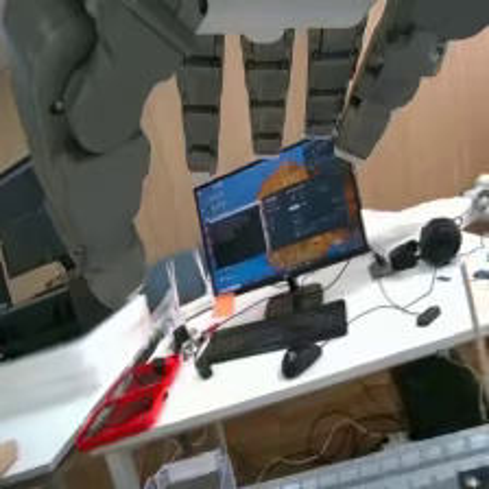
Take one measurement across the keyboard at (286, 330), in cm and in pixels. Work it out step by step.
Actual size: about 42.8 cm
Edge pixels: (207, 348), (345, 317)
Size in the image = sqrt((345 - 207)^2 + (348 - 317)^2) = 141 px
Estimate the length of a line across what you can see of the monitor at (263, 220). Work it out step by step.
Actual size: about 53.8 cm
Edge pixels: (204, 241), (357, 189)
Size in the image = sqrt((357 - 204)^2 + (241 - 189)^2) = 162 px
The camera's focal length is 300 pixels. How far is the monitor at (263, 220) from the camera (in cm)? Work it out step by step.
Distance = focal length * actual size / size in the image = 300 * 53.8 / 162 = 99.6 cm
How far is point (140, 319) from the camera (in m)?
1.294
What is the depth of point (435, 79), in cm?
222.6
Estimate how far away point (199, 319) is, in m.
1.281
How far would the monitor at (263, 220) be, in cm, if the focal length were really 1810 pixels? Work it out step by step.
Distance = focal length * actual size / size in the image = 1810 * 53.8 / 162 = 601.1 cm
